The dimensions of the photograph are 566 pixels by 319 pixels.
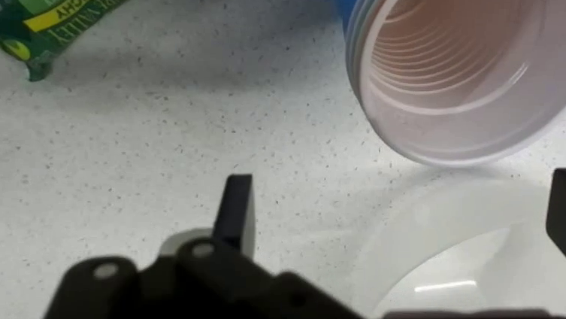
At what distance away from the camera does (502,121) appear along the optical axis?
22.4cm

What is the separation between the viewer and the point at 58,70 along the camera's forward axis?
319 mm

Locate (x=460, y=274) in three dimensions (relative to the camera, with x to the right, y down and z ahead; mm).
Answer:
(150, 98, 467)

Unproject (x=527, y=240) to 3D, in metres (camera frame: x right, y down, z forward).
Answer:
(0.195, 0.065, 0.439)

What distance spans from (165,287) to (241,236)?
2.2 centimetres

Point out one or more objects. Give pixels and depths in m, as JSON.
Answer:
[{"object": "bowl", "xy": [414, 258], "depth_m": 0.350}]

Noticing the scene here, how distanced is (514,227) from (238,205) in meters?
0.362

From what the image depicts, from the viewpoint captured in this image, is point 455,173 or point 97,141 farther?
point 455,173

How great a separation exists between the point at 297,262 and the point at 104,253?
14.5cm

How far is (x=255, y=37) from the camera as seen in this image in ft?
1.057

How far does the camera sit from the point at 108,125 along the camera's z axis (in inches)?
13.57

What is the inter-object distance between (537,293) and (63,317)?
426 millimetres

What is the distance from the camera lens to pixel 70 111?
1.102 feet

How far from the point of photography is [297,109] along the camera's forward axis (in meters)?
0.355

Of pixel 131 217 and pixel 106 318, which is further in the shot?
pixel 131 217

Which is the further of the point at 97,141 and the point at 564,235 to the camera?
the point at 97,141

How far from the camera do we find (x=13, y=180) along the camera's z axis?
360 mm

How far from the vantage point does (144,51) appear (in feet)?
1.046
